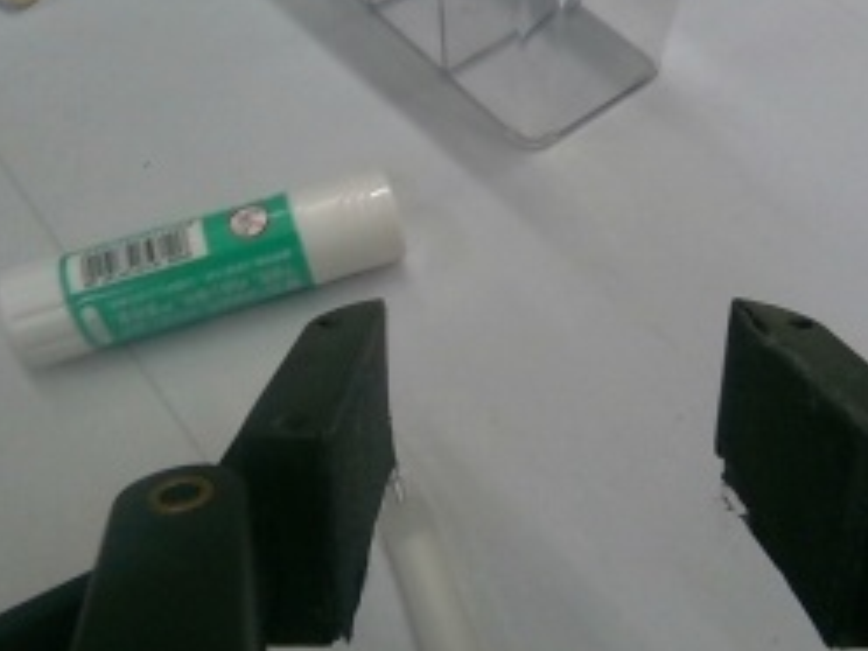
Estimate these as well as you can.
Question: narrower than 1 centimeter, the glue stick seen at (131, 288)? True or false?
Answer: False

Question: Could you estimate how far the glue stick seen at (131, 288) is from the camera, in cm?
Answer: 18.0 centimeters

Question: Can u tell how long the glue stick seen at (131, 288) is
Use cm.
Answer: 9.6 centimeters

